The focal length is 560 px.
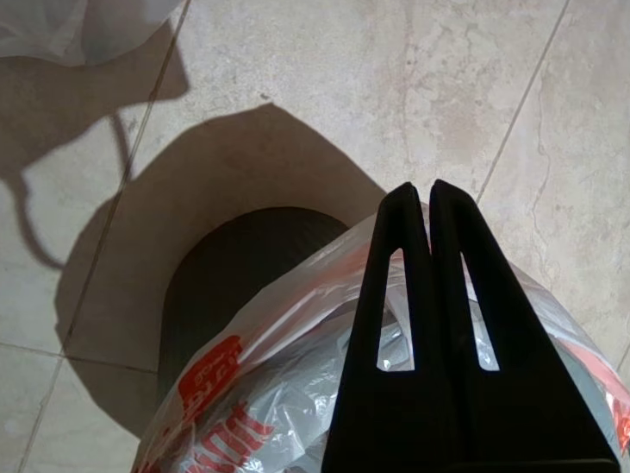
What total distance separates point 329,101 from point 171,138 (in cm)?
12.9

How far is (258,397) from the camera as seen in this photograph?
7.63 inches

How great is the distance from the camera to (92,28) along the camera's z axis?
360 millimetres

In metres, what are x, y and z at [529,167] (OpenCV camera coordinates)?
(0.212, -0.068, 0.535)

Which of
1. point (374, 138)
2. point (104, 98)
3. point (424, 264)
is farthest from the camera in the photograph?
point (374, 138)

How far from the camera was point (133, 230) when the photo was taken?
45.7cm

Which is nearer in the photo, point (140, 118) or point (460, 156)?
point (140, 118)

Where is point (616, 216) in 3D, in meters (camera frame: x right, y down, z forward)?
(0.331, -0.022, 0.583)

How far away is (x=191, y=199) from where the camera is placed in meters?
0.461

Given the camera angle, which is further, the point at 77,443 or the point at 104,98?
the point at 77,443

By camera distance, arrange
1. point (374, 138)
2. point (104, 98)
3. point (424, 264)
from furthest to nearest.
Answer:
point (374, 138) > point (104, 98) > point (424, 264)

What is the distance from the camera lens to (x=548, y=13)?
489mm

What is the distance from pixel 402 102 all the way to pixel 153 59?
0.203 m

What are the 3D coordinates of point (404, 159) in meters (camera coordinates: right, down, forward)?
(0.081, -0.069, 0.498)

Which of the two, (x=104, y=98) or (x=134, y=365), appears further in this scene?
(x=134, y=365)

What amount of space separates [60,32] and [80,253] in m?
0.181

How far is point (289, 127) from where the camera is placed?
463 millimetres

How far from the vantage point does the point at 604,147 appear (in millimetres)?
551

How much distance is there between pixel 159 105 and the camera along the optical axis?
0.433m

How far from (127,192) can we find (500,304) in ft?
1.301

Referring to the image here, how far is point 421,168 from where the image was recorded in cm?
50.4

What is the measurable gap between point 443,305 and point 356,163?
400mm

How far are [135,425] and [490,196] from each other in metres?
0.387
